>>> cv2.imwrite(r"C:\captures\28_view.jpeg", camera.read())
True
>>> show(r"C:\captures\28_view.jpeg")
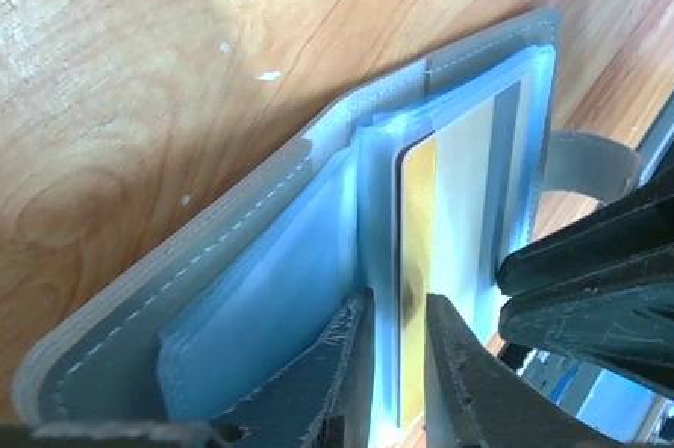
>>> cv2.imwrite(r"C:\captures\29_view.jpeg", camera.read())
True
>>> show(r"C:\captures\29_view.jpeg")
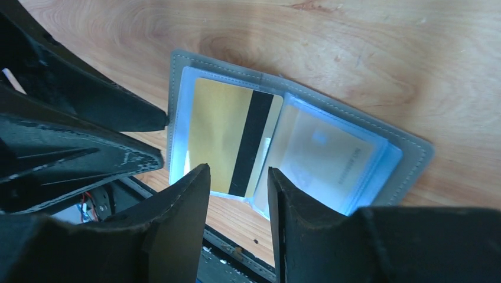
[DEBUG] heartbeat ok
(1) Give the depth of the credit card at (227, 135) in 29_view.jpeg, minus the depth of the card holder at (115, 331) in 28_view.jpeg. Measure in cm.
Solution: 6.9 cm
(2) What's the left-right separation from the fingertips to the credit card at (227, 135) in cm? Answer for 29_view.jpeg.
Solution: 0.7 cm left
